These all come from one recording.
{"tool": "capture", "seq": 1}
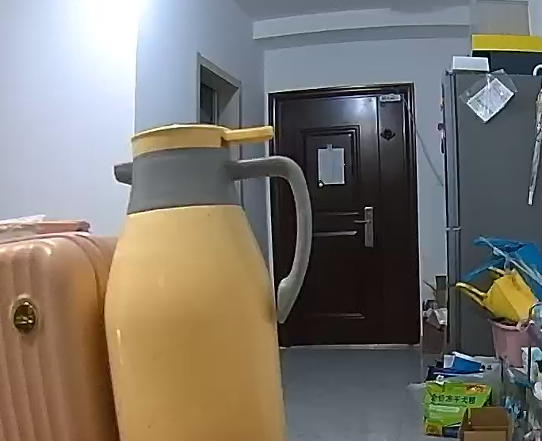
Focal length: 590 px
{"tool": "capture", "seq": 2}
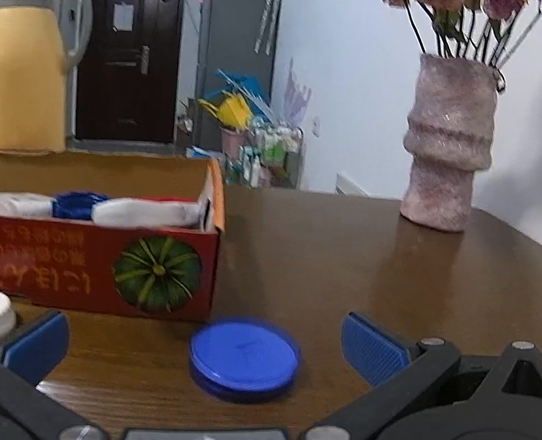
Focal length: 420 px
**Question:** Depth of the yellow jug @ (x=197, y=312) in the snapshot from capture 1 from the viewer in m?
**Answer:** 0.42 metres

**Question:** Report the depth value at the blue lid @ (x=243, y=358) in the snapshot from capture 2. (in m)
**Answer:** 0.24 metres

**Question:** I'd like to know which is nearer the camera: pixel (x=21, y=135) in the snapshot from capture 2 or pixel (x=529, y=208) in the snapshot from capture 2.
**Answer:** pixel (x=21, y=135) in the snapshot from capture 2

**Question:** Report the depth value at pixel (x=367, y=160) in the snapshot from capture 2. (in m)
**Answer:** 1.36 metres

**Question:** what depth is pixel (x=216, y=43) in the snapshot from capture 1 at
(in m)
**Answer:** 3.90 metres

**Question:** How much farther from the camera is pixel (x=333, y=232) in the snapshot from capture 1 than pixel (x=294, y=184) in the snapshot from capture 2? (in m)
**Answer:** 2.45 metres

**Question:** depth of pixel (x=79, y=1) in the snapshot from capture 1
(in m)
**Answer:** 2.90 metres

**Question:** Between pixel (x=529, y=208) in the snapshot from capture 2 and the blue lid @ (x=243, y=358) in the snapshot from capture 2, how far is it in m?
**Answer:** 0.61 metres

